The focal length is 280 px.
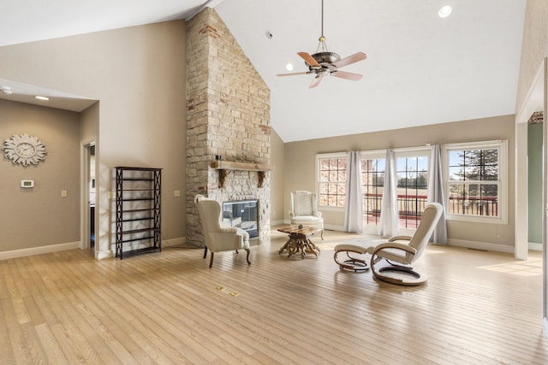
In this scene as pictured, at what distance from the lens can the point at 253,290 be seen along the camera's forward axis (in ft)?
11.3

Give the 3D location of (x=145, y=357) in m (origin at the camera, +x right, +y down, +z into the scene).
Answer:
(-0.98, 1.34, 2.11)

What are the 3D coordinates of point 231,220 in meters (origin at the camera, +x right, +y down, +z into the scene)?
(-0.92, 0.83, 5.99)

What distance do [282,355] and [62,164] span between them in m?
5.40

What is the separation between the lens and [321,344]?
2295mm

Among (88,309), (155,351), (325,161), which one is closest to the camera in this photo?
(155,351)

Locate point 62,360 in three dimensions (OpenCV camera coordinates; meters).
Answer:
(-1.60, 1.34, 2.09)

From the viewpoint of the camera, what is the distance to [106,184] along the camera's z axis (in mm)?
4832

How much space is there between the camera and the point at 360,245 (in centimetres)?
409

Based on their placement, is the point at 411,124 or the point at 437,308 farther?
the point at 411,124

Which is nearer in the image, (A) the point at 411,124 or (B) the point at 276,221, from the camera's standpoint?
(A) the point at 411,124

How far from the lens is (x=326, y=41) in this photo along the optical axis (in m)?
5.28

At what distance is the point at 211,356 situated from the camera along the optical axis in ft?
7.00

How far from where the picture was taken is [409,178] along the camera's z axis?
6.67 metres

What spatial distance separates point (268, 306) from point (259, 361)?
91 cm

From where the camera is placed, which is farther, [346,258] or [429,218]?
[346,258]

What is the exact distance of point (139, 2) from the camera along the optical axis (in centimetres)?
399

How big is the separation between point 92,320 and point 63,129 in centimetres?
417

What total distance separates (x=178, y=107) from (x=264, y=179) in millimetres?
2502

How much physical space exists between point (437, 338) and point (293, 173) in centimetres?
665

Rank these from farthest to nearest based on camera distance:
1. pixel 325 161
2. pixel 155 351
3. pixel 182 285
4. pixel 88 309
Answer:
pixel 325 161 > pixel 182 285 > pixel 88 309 > pixel 155 351

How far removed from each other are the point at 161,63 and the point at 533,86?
5.87 metres

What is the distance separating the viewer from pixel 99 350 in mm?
2211
